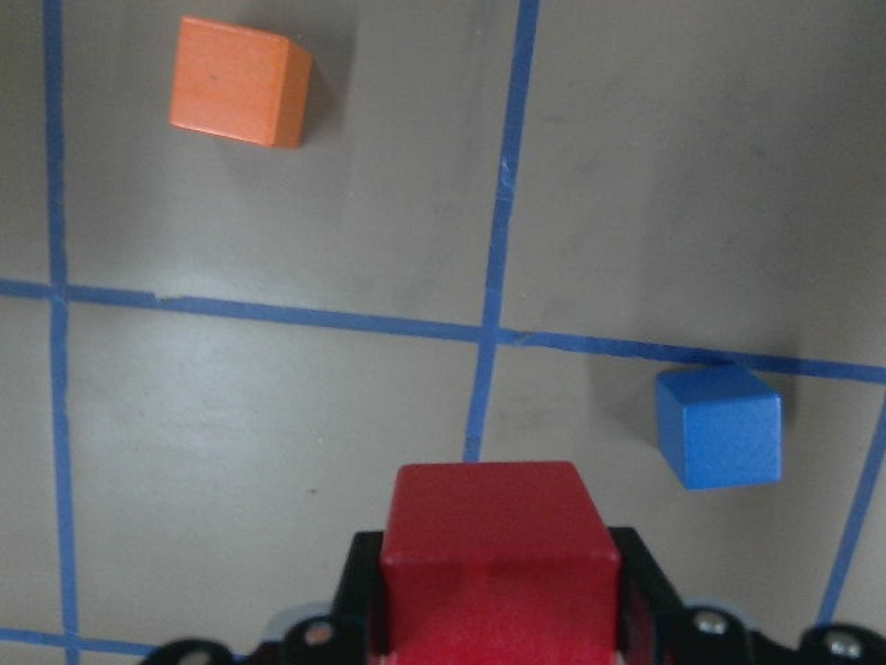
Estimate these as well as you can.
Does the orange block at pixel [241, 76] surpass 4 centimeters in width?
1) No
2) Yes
2
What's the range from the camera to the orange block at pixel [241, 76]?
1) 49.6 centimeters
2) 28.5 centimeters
2
